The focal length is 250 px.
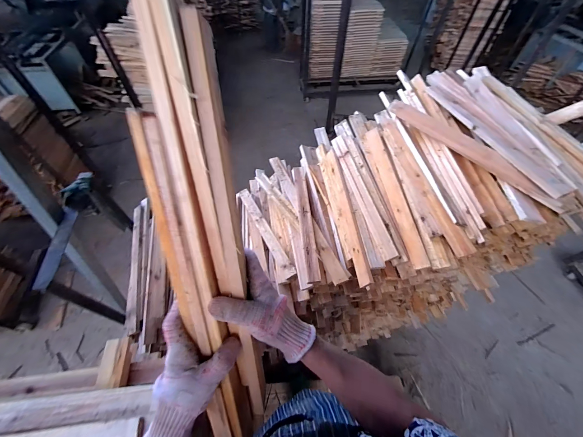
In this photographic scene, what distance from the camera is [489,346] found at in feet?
6.000

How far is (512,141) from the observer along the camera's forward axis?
0.659m

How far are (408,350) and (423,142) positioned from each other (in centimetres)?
166.4

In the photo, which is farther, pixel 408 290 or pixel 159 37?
pixel 408 290

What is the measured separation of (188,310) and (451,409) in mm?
2110

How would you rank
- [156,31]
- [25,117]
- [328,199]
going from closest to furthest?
[156,31]
[328,199]
[25,117]

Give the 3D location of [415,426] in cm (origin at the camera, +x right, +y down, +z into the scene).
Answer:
(14.4, 24.2, 29.2)

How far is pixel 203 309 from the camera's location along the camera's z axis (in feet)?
0.986

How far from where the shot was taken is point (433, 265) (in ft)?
2.110

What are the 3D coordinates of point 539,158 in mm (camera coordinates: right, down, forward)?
(624, -152, 633)

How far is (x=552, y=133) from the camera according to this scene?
0.736m

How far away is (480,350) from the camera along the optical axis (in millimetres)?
1807

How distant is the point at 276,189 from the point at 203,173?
716 mm

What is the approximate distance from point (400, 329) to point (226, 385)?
6.063ft

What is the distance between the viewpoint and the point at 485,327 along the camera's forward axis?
187.7 cm

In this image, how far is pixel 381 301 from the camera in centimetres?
92.5

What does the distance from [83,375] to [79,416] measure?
0.085m

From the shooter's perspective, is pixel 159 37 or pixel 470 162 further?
pixel 470 162

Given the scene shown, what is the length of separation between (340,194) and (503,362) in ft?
6.549

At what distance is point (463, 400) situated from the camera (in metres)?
1.667

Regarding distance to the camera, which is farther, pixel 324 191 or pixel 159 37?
pixel 324 191

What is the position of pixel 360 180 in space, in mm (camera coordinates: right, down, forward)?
(218, -120, 800)

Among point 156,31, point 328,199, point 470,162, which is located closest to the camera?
point 156,31
